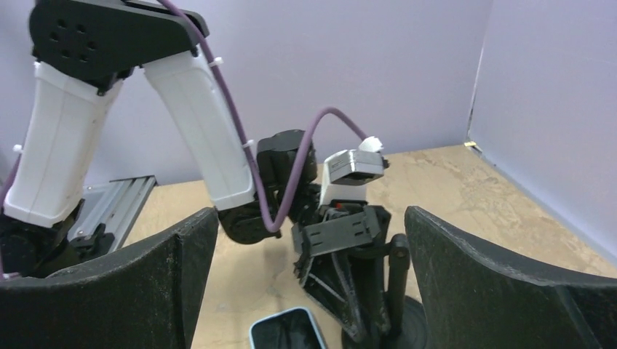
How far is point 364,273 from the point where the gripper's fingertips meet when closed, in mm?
196

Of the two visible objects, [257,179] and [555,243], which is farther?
[555,243]

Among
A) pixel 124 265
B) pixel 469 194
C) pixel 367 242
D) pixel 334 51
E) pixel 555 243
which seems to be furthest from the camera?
pixel 334 51

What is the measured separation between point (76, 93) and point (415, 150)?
63.1cm

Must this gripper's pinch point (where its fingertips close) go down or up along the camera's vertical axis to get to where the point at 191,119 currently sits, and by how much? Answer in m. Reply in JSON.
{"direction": "up", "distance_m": 0.075}

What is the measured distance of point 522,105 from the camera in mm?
577

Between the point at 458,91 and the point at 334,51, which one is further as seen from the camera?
the point at 458,91

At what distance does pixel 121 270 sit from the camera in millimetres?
76

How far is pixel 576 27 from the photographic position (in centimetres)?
45.2

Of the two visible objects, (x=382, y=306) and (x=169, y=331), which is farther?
(x=382, y=306)

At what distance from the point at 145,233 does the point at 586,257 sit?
0.682 m

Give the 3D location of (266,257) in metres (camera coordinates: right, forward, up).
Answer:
(-0.072, 0.479, -0.118)

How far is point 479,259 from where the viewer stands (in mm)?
83

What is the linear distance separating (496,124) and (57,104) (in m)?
0.721

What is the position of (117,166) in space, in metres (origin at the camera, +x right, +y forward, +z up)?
(-0.432, 0.688, 0.029)

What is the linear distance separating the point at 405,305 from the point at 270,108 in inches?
17.93

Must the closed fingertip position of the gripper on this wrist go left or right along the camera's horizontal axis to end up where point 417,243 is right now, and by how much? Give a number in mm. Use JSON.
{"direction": "right", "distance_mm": 45}

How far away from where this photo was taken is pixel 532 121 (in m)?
0.557

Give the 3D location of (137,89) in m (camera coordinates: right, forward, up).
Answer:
(-0.341, 0.606, 0.176)

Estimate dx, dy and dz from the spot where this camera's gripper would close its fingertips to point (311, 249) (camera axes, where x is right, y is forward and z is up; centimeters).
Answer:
(-0.1, 15.8, -5.3)

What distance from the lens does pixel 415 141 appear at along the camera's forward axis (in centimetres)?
74.7

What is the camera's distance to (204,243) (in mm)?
130

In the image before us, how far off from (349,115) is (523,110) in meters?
0.328

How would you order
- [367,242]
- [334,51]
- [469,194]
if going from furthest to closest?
[334,51] > [469,194] > [367,242]

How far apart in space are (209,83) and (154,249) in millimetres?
243

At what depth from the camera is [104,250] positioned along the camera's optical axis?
0.504 metres

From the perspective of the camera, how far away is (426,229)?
12.2cm
